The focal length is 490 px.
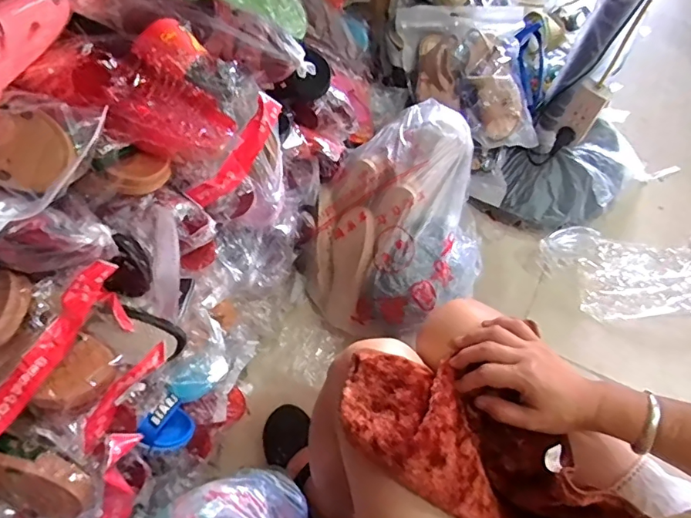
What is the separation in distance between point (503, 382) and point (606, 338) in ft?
2.234

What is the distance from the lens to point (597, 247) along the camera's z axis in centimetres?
106.6

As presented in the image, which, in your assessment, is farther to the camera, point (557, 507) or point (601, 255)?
point (601, 255)

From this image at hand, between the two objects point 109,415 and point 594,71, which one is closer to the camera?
point 109,415

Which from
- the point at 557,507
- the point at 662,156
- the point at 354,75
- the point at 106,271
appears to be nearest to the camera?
the point at 557,507

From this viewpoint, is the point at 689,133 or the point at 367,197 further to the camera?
the point at 689,133

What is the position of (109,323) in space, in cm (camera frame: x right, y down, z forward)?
(-30.1, 8.2, 63.7)

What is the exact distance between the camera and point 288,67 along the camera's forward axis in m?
0.706

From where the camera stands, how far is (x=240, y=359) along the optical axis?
35.63 inches

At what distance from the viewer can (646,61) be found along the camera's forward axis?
47.42 inches

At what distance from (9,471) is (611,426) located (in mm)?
609

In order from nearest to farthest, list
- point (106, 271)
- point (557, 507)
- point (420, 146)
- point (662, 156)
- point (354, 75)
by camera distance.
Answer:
1. point (557, 507)
2. point (106, 271)
3. point (420, 146)
4. point (354, 75)
5. point (662, 156)

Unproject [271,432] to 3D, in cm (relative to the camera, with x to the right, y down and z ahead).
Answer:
(-13.3, 31.7, 90.1)

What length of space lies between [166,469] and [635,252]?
1043 millimetres

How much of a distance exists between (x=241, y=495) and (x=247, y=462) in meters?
0.221

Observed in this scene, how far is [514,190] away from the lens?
1.078m

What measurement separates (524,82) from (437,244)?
455 mm

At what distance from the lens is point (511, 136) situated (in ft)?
3.348

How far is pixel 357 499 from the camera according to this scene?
19.30 inches

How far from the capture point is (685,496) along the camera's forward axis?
473mm

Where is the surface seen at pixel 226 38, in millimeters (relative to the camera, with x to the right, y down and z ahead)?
(-168, -313, 689)

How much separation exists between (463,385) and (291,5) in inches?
28.52

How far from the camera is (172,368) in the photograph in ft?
2.239
